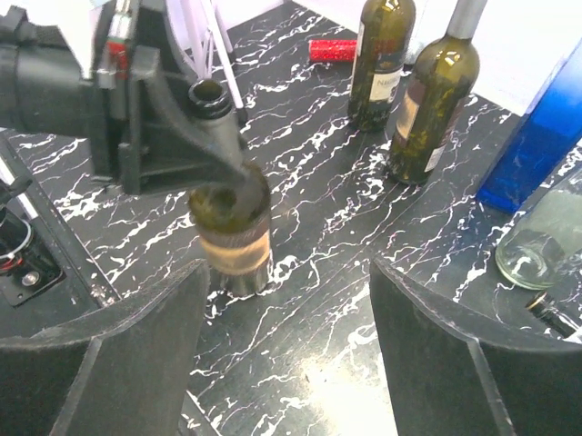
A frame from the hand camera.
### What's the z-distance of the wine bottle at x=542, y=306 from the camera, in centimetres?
38.1

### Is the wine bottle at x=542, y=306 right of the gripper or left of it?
right

